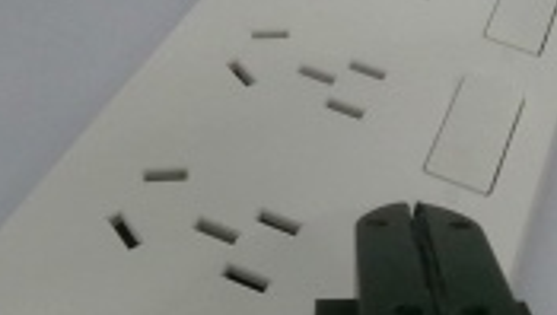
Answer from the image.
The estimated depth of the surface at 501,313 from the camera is 7.6 cm.
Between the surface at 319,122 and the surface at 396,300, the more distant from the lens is the surface at 319,122.
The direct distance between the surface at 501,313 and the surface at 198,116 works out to 8.1 cm.
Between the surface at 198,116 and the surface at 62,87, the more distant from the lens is the surface at 62,87.
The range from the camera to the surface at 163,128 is 13.9 cm.
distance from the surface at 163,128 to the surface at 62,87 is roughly 5.4 cm
